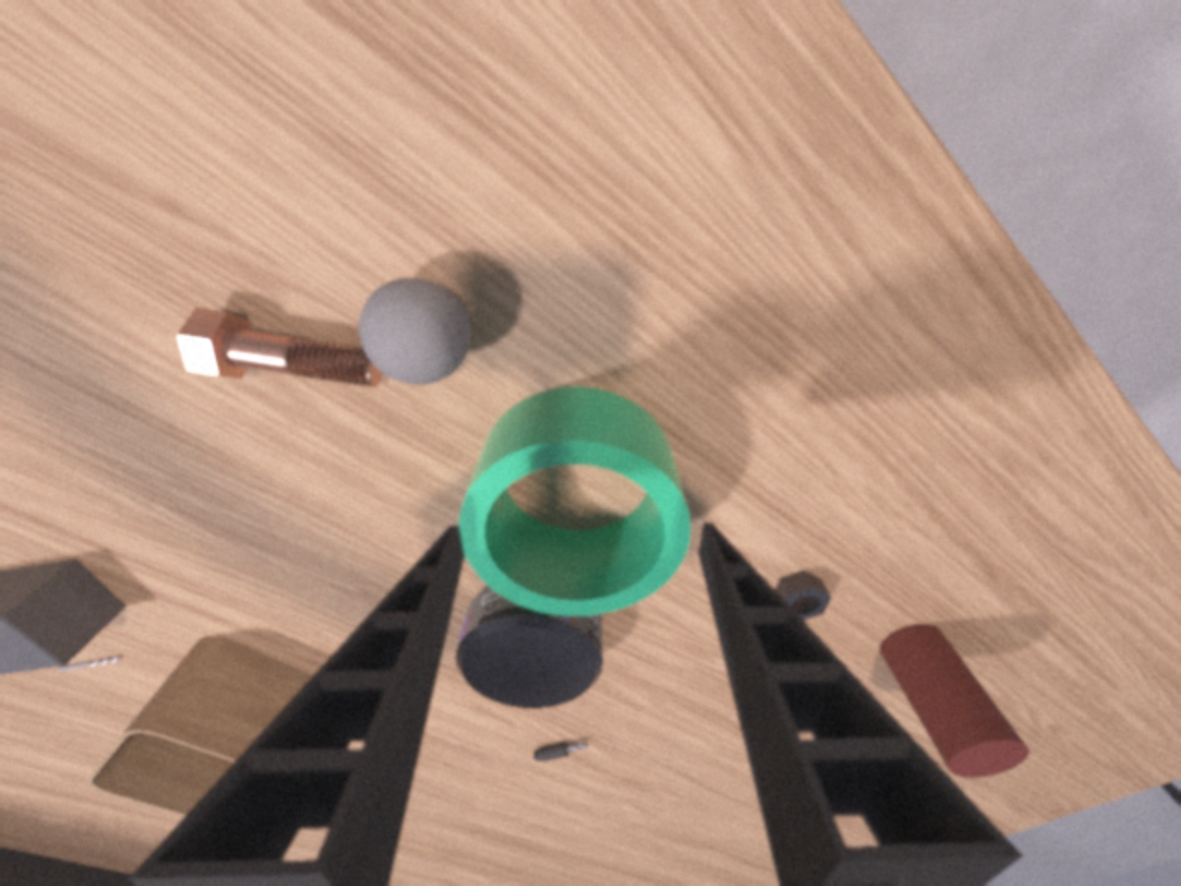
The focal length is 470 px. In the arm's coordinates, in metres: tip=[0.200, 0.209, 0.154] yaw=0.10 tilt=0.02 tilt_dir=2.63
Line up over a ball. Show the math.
Ball: at (414, 331)
Going straight down, the gripper lands at: (584, 426)
Gap right in the image ≈ -0.057 m
Gap up in the image ≈ 0.058 m
Image right, in the arm's axes = (cos(yaw), sin(yaw)) = (cos(0.10), sin(0.10)) = (0.995, 0.100)
Image up, in the arm's axes = (-sin(yaw), cos(yaw)) = (-0.100, 0.995)
Move = gap right × image right + gap up × image up = -0.057 × (0.995, 0.100) + 0.058 × (-0.100, 0.995) = (-0.063, 0.052) m
Target = tip + move = (0.200, 0.209) + (-0.063, 0.052) = (0.137, 0.261) m
Distance to move = √((-0.063)² + 0.052²) = 0.082 m
Lined up to begin with (within 0.02 m)? 0.082 ≥ 0.02, so no
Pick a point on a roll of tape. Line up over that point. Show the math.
Roll of tape: at (574, 556)
Going straight down, the gripper lands at: (584, 426)
Gap right in the image ≈ -0.005 m
Gap up in the image ≈ -0.066 m
Image right, in the arm's axes = (cos(yaw), sin(yaw)) = (cos(0.10), sin(0.10)) = (0.995, 0.100)
Image up, in the arm's axes = (-sin(yaw), cos(yaw)) = (-0.100, 0.995)
Move = gap right × image right + gap up × image up = -0.005 × (0.995, 0.100) + (-0.066) × (-0.100, 0.995) = (0.002, -0.066) m
Target = tip + move = (0.200, 0.209) + (0.002, -0.066) = (0.202, 0.143) m
Distance to move = √(0.002² + (-0.066)²) = 0.066 m
Lined up to begin with (within 0.02 m)? 0.066 ≥ 0.02, so no
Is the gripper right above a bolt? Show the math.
Bolt: at (238, 347)
Going straight down, the gripper lands at: (584, 426)
Gap right in the image ≈ -0.134 m
Gap up in the image ≈ 0.046 m
Image right, in the arm's axes = (cos(yaw), sin(yaw)) = (cos(0.10), sin(0.10)) = (0.995, 0.100)
Image up, in the arm's axes = (-sin(yaw), cos(yaw)) = (-0.100, 0.995)
Move = gap right × image right + gap up × image up = -0.134 × (0.995, 0.100) + 0.046 × (-0.100, 0.995) = (-0.138, 0.032) m
Target = tip + move = (0.200, 0.209) + (-0.138, 0.032) = (0.062, 0.241) m
Distance to move = √((-0.138)² + 0.032²) = 0.142 m
Lined up (within 0.02 m)? 0.142 ≥ 0.02, so no
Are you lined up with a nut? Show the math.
Nut: at (805, 586)
Going straight down, the gripper lands at: (584, 426)
Gap right in the image ≈ 0.126 m
Gap up in the image ≈ -0.097 m
Image right, in the arm's axes = (cos(yaw), sin(yaw)) = (cos(0.10), sin(0.10)) = (0.995, 0.100)
Image up, in the arm's axes = (-sin(yaw), cos(yaw)) = (-0.100, 0.995)
Move = gap right × image right + gap up × image up = 0.126 × (0.995, 0.100) + (-0.097) × (-0.100, 0.995) = (0.135, -0.084) m
Target = tip + move = (0.200, 0.209) + (0.135, -0.084) = (0.335, 0.125) m
Distance to move = √(0.135² + (-0.084)²) = 0.159 m
Lined up (within 0.02 m)? 0.159 ≥ 0.02, so no
